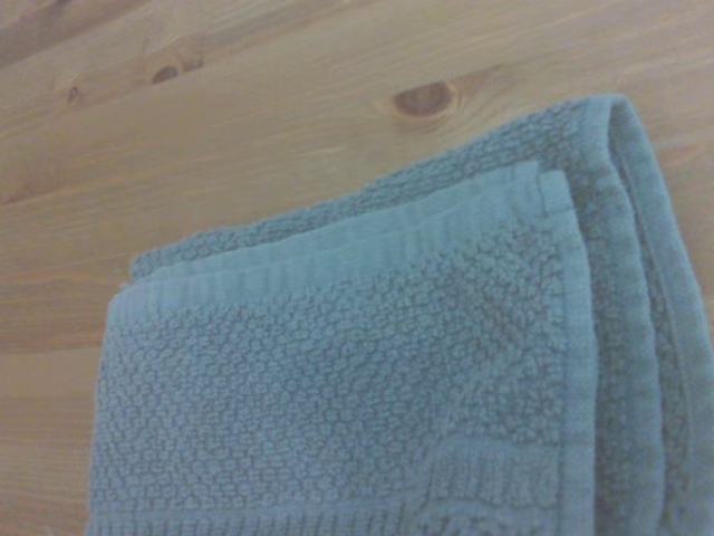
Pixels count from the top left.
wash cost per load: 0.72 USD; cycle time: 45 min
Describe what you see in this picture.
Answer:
A folded blue-grey towel with a bumpy weave lies on a light brown wooden surface with a few knots in it.
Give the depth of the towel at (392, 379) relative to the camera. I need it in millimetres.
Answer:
approximately 223 millimetres
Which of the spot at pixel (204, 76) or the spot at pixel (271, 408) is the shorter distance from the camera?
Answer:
the spot at pixel (271, 408)
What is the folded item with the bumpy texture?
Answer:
A towel
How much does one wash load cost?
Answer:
One wash load costs 0.72 USD.
